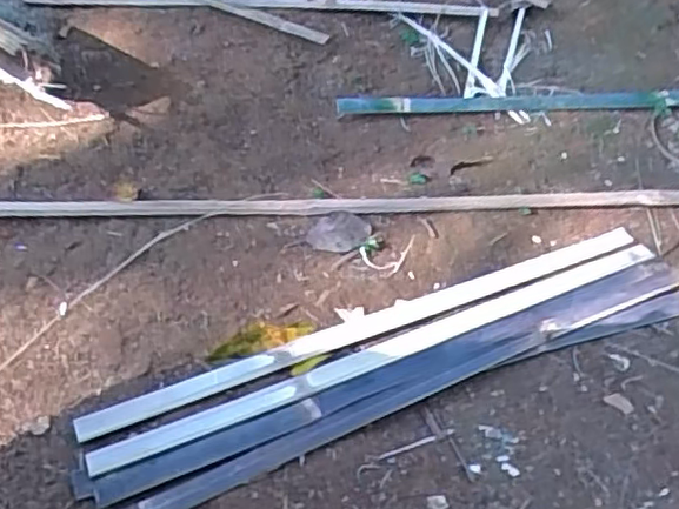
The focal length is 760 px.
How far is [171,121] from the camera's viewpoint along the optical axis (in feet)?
3.68

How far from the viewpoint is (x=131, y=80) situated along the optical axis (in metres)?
1.20

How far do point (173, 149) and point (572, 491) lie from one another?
692 mm

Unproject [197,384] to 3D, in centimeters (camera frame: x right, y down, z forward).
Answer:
(-15.0, 13.7, 79.8)

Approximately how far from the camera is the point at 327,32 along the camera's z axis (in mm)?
1304

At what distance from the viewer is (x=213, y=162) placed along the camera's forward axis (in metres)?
1.06

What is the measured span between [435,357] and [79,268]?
1.450 feet

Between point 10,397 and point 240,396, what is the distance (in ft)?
0.79

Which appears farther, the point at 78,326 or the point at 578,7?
the point at 578,7

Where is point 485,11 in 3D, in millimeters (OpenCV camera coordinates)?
(256, -429, 1319)

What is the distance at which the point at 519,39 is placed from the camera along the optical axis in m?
1.28

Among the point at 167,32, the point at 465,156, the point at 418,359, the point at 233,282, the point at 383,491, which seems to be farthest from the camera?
the point at 167,32

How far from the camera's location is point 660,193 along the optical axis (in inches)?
41.52

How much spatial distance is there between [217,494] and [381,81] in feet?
2.42

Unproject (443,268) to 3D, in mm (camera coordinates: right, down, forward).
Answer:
(131, 18, 961)

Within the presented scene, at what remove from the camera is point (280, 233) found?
0.98 m

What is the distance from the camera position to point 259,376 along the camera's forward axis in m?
0.81

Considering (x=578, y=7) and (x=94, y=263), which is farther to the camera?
(x=578, y=7)

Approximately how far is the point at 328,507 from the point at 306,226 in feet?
1.26

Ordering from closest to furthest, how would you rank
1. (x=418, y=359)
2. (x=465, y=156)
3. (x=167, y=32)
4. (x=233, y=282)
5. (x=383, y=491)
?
(x=383, y=491) → (x=418, y=359) → (x=233, y=282) → (x=465, y=156) → (x=167, y=32)

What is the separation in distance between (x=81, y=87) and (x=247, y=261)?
46.8cm

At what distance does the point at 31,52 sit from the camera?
3.225 ft

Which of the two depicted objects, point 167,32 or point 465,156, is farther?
point 167,32
